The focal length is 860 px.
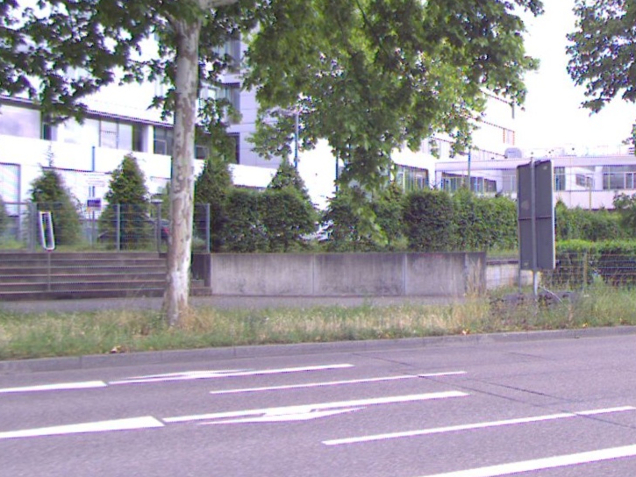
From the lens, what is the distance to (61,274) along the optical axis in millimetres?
22657

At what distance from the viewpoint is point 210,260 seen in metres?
24.3

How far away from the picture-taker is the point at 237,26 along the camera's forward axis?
1505 cm

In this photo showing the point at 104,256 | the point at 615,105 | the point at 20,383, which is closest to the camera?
the point at 20,383

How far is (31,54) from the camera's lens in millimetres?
15824

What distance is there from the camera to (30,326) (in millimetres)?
13725

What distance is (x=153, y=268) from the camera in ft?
77.0

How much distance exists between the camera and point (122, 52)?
51.6 ft

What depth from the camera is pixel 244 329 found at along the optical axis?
13365mm

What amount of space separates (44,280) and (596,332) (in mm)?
13841

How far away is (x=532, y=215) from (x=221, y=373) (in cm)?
2378

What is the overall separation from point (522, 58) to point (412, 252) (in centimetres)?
1076

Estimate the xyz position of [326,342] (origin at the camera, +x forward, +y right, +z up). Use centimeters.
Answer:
(1299, 17, -148)

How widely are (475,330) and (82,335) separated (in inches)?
234

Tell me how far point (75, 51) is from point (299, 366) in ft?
27.6

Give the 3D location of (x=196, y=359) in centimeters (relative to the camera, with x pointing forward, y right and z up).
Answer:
(1192, -157, -155)

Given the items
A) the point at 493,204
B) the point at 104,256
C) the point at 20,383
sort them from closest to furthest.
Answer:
the point at 20,383 < the point at 104,256 < the point at 493,204

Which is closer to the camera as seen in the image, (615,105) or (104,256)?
(615,105)

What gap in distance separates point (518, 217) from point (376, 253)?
792 cm

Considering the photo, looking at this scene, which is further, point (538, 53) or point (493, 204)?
point (493, 204)

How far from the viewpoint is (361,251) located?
82.3 ft

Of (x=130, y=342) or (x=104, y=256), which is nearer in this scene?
(x=130, y=342)

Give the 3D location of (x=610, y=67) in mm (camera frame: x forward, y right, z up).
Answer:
(21927, 7711, 4340)
